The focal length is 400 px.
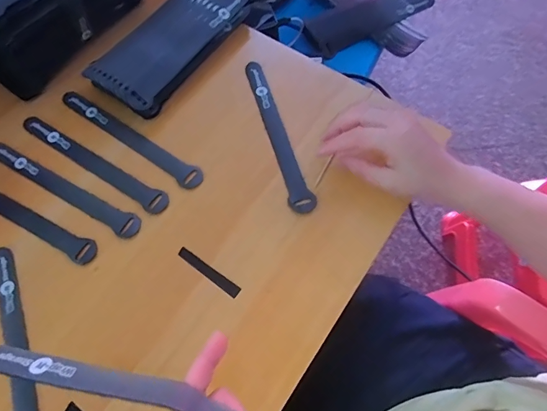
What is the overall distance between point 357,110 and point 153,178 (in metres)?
0.224

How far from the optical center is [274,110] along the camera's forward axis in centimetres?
45.9

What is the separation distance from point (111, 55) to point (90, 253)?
230mm

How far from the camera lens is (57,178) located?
42.5 centimetres

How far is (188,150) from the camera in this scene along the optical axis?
1.440 feet

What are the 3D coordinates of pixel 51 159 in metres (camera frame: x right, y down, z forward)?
(-0.251, -0.052, 0.435)

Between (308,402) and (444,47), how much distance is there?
122.8 cm

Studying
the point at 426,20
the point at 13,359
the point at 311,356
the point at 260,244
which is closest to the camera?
the point at 13,359

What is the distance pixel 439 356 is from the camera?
0.416 metres

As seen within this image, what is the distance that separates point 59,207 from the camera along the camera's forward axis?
0.410 metres

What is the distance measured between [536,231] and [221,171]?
301 mm

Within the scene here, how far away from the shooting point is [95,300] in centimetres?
36.6

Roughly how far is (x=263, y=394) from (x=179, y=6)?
1.462 feet

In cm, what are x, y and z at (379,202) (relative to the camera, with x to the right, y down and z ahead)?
(10.2, -0.3, 39.2)

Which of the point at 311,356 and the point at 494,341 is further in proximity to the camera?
the point at 494,341

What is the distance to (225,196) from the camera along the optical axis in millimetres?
418

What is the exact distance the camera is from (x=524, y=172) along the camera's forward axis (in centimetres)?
111.7

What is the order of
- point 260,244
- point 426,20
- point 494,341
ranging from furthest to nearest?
1. point 426,20
2. point 494,341
3. point 260,244

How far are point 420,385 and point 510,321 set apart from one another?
0.107m

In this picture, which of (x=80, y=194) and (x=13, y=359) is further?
(x=80, y=194)

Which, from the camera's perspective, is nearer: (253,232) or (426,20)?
(253,232)

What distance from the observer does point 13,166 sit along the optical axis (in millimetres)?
430

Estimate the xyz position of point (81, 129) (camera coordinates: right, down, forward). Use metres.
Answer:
(-0.226, -0.089, 0.452)
